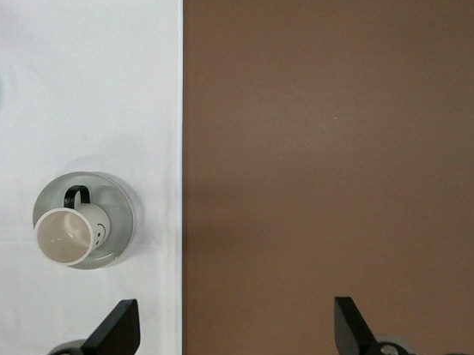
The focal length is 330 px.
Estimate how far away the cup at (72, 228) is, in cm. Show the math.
Real size ~ 9.6 cm
Edge pixels: (53, 209), (93, 249)
Size in pixels = sqrt((93 - 53)**2 + (249 - 209)**2) = 57 px
Depth = focal length * real size / size in pixels = 330 * 9.6 / 57 = 55.6 cm
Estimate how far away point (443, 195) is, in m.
0.638
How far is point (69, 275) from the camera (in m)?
0.634
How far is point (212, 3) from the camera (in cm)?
59.0
